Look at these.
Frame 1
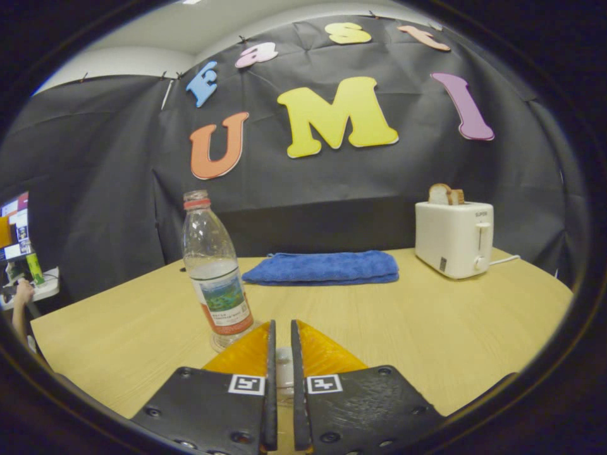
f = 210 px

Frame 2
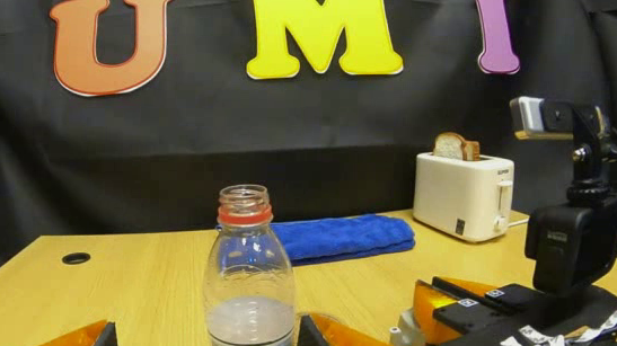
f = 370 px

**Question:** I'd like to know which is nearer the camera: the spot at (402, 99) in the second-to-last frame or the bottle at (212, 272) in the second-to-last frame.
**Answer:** The bottle at (212, 272) in the second-to-last frame

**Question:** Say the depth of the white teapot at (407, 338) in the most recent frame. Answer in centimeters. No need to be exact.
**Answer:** 27 centimeters

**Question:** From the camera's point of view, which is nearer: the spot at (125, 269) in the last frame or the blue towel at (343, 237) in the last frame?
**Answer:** The spot at (125, 269) in the last frame

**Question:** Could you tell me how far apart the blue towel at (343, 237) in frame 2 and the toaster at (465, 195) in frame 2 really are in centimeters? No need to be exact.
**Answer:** 25 centimeters

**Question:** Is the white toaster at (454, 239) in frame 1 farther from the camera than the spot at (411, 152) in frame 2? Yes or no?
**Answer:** No

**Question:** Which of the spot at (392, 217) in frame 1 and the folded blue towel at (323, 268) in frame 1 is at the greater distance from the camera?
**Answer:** The spot at (392, 217) in frame 1

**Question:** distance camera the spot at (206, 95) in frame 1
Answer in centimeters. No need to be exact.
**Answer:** 74 centimeters

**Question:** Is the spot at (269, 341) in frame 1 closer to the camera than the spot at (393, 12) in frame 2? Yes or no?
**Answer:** Yes

